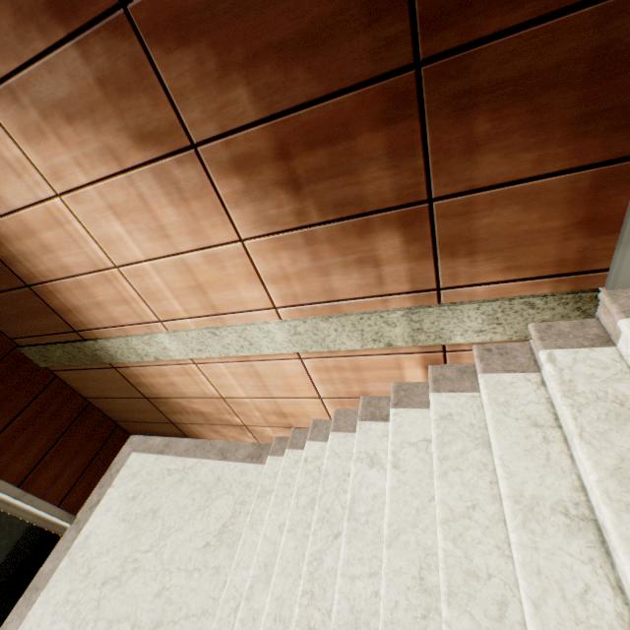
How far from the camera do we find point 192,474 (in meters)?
3.48

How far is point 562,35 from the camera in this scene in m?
1.00

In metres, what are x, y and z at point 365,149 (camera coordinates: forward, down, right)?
(1.33, -0.70, 0.21)

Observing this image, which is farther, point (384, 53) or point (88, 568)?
point (88, 568)

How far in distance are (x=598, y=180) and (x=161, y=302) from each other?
2488 millimetres

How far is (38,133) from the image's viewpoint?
63.1 inches

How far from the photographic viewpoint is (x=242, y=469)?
3344 mm

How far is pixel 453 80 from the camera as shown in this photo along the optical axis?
1.12 metres

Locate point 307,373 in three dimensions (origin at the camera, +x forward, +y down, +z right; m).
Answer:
(2.47, 0.46, -0.06)

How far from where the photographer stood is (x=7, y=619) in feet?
9.60

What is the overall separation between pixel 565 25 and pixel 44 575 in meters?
5.38

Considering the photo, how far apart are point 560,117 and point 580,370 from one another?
3.43ft

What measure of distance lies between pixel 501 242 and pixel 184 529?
3587 millimetres

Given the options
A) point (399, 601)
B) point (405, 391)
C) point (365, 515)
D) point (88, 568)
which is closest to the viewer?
point (399, 601)

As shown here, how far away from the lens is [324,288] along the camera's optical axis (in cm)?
188

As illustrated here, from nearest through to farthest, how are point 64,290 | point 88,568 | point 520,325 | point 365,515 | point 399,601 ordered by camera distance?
point 399,601, point 520,325, point 365,515, point 64,290, point 88,568

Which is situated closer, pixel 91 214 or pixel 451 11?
pixel 451 11

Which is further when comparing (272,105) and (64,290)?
(64,290)

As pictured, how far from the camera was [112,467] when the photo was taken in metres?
3.92

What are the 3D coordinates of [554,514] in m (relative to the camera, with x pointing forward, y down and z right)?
(1.21, 0.76, 0.92)

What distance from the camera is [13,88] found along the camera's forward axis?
4.85 feet

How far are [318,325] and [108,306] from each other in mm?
1680

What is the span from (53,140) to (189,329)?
1335 millimetres
